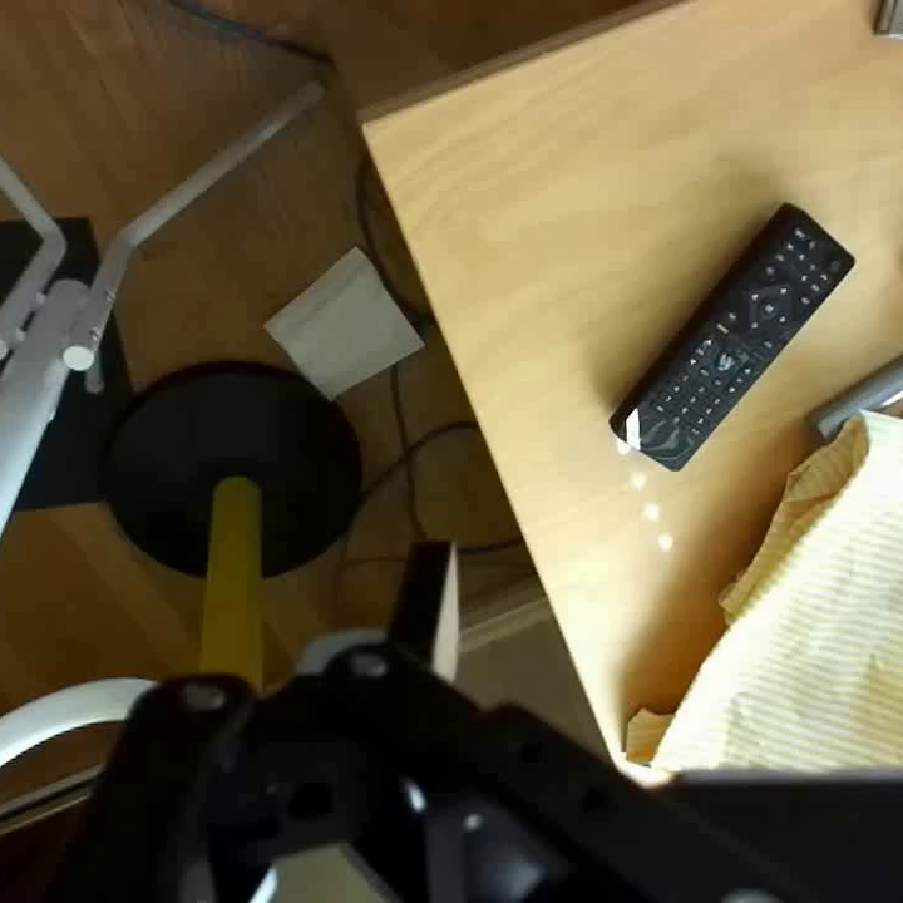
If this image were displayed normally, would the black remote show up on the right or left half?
Right
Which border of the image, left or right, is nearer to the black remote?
Right
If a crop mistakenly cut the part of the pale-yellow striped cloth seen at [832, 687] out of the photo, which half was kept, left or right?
Left
